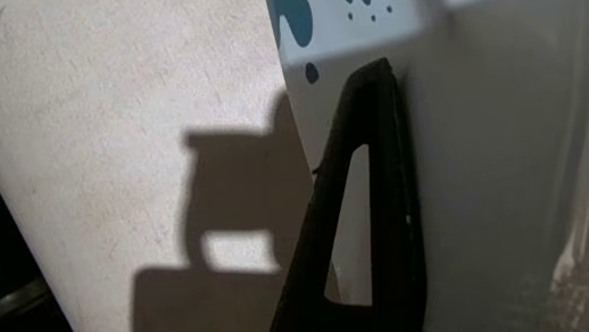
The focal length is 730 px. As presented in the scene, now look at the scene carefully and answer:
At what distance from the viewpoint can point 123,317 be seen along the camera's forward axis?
0.191m

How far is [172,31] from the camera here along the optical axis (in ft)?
0.614

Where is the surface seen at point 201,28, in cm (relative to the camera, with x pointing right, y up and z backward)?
(-2.3, 3.5, -18.7)

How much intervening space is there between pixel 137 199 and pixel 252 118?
0.035 meters

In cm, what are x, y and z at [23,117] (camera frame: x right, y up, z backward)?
(-6.9, 1.3, -19.2)

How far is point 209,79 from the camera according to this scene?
0.187 meters

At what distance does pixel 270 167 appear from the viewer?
0.187 meters

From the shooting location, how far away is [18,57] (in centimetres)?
19.0

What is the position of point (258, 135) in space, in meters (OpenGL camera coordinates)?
(-0.009, 0.008, -0.186)

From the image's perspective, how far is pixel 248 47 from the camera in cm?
18.6

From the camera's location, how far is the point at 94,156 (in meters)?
0.189

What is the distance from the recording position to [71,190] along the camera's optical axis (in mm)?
191

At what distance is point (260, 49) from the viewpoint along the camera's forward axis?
186 millimetres

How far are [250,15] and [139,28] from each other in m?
0.028
